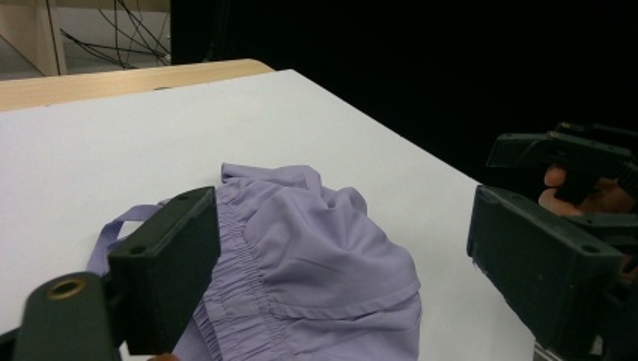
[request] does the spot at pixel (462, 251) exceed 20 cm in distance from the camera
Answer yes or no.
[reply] Yes.
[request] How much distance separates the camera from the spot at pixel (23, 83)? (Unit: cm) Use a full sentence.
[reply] Relative to the camera, the spot at pixel (23, 83) sits at a depth of 38.4 cm.
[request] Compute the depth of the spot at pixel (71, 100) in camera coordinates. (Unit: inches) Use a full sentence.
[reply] The distance between the lens and the spot at pixel (71, 100) is 15.3 in.
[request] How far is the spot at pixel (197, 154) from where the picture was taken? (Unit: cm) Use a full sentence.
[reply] In camera coordinates, the spot at pixel (197, 154) has a depth of 35.6 cm.
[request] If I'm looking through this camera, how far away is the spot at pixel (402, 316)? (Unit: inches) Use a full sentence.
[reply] The camera sees the spot at pixel (402, 316) at a depth of 7.7 in.
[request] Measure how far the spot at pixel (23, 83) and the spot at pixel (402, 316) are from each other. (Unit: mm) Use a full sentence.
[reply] The spot at pixel (23, 83) and the spot at pixel (402, 316) sit about 485 mm from each other.
